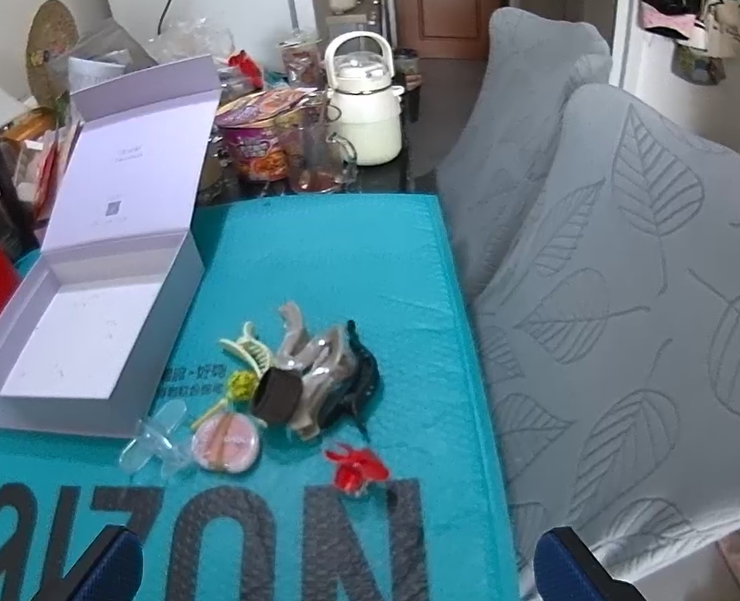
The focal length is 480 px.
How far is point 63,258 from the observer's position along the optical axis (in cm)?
50.6

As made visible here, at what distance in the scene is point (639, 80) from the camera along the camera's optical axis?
154.1cm

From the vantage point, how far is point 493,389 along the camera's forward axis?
0.531 m

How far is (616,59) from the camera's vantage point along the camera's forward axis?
154.4 centimetres

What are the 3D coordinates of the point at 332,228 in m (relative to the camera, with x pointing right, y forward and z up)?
(-0.041, 0.541, 0.083)

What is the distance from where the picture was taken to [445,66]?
3.432m

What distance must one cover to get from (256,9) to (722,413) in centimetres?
117.1

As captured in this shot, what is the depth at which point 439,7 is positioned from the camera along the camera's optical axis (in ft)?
11.006

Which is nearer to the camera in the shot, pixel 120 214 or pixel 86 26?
pixel 120 214

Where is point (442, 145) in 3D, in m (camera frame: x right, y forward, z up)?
(0.366, 2.320, 0.791)

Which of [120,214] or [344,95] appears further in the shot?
[344,95]

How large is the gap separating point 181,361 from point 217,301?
3.18 inches

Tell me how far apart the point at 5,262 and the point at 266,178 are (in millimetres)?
394

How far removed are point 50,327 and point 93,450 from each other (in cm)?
21.2

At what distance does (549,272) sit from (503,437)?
186 mm

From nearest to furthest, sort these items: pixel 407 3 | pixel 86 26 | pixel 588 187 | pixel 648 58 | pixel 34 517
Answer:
pixel 34 517 → pixel 588 187 → pixel 86 26 → pixel 648 58 → pixel 407 3

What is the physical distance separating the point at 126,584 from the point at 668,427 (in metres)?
0.359

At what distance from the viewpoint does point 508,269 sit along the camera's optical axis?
56.9 centimetres

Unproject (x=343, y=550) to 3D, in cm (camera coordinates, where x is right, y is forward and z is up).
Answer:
(-1.7, 29.0, -16.8)

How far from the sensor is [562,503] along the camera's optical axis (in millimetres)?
381

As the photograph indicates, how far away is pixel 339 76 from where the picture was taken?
1.956 ft

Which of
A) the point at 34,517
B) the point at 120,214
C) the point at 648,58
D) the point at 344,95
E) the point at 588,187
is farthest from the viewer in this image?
the point at 648,58

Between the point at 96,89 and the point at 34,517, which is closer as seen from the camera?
the point at 34,517
